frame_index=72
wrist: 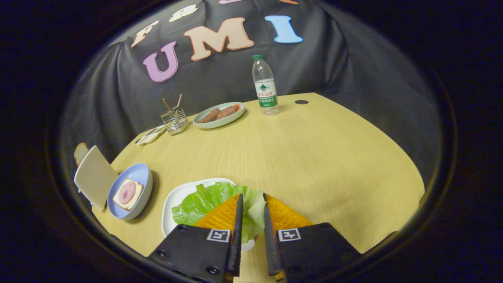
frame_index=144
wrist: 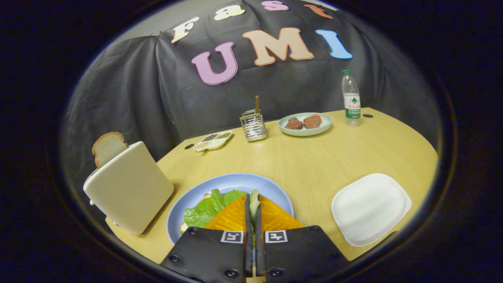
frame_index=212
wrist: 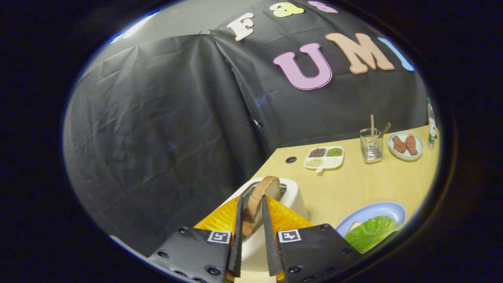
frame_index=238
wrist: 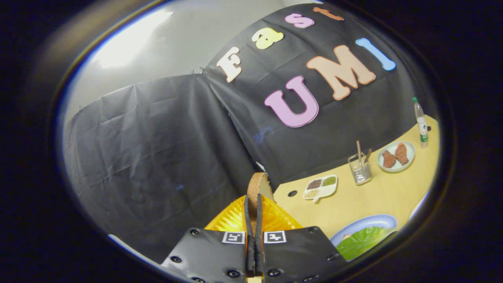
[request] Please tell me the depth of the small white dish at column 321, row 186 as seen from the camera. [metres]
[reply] I'd estimate 0.517 m.
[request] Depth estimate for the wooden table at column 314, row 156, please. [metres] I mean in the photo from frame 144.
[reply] 0.287 m.
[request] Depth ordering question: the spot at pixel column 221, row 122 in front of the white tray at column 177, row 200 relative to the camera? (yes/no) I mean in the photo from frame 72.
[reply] no
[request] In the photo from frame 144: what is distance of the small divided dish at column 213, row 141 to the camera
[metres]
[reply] About 0.543 m.
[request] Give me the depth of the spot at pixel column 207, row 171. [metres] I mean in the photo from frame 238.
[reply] 0.732 m or so.
